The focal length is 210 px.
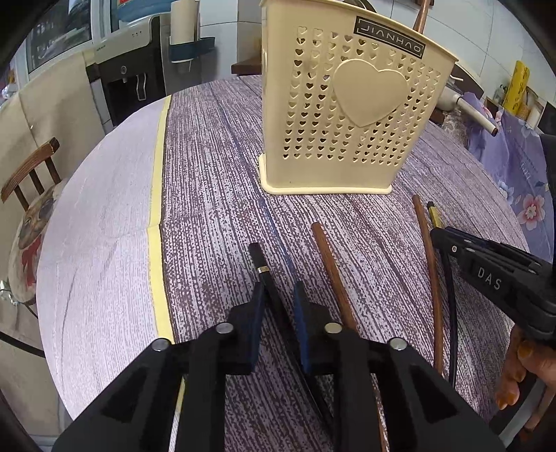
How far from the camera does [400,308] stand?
12.7 cm

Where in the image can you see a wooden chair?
[30, 170]

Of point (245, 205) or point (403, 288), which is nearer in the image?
point (403, 288)

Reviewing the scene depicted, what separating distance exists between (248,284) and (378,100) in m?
0.150

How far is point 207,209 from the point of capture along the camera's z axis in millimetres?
164

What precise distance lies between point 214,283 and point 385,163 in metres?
0.167

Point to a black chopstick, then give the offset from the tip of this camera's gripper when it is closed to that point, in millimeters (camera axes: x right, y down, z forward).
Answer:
[259,259], offset (-13, -17, 13)

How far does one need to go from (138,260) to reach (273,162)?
12.7 centimetres

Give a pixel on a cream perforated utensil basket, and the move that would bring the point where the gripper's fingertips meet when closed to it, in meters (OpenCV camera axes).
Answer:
[350, 114], offset (0.049, -0.115, -0.009)

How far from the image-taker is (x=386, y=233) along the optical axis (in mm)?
165

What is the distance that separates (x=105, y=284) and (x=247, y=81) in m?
0.477

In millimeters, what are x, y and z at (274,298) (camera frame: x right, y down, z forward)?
(-2, 40, 128)

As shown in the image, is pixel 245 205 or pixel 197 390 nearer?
pixel 197 390

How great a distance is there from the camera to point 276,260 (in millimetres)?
143

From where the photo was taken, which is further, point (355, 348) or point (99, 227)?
point (99, 227)

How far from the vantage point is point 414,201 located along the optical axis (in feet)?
0.627

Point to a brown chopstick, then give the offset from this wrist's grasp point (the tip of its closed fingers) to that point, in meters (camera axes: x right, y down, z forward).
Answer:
[330,264], offset (0.035, -0.014, 0.010)

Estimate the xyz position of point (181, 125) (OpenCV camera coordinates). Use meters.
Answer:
(-0.136, -0.152, 0.248)

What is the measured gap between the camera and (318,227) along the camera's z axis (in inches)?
6.19

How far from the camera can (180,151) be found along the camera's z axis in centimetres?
21.3

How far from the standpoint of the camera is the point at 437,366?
9.7 centimetres
